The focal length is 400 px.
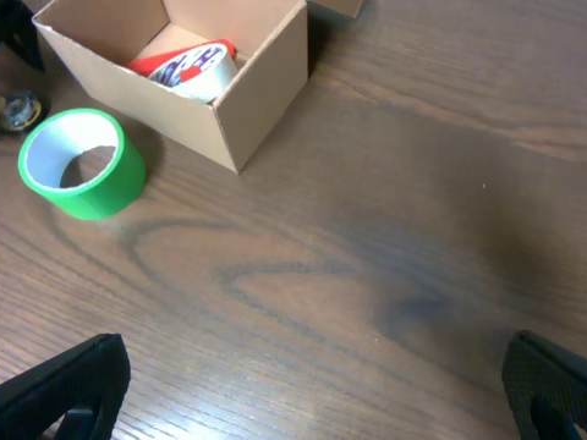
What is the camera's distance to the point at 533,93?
405 millimetres

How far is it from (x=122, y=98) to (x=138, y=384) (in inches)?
10.02

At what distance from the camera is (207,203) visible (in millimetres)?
373

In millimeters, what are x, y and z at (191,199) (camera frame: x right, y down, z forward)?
(-95, -19, 375)

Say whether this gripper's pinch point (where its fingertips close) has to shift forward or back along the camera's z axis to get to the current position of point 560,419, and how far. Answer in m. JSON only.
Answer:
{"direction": "back", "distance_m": 0.017}

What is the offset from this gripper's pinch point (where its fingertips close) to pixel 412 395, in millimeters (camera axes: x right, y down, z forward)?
(87, 100, 204)

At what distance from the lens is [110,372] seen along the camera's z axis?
0.303 ft

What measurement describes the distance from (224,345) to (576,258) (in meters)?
0.311

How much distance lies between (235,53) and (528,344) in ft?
1.423

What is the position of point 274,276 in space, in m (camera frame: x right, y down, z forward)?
(-0.016, 0.049, 0.341)

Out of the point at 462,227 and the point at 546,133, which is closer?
the point at 462,227

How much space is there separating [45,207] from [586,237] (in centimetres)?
49.5

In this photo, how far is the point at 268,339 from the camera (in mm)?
321

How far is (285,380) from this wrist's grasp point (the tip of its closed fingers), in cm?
23.2

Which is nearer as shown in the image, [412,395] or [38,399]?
[38,399]

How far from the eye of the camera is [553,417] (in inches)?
3.09

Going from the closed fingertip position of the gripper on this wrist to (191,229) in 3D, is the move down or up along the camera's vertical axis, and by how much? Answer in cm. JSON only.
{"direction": "up", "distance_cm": 2.6}

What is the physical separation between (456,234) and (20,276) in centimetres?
38.5

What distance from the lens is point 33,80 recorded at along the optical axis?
0.442 m

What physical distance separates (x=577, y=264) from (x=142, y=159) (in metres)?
0.408

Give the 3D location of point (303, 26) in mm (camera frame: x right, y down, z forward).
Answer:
(10, -174, 354)

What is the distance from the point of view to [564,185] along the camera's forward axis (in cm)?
36.1

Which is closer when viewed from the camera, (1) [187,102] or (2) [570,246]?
(1) [187,102]

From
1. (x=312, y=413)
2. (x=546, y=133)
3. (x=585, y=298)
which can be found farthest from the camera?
(x=546, y=133)

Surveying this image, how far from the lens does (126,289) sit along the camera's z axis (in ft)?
1.129

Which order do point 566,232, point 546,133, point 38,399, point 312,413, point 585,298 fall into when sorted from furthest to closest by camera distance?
point 546,133 → point 566,232 → point 585,298 → point 312,413 → point 38,399

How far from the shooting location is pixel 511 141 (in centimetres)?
38.3
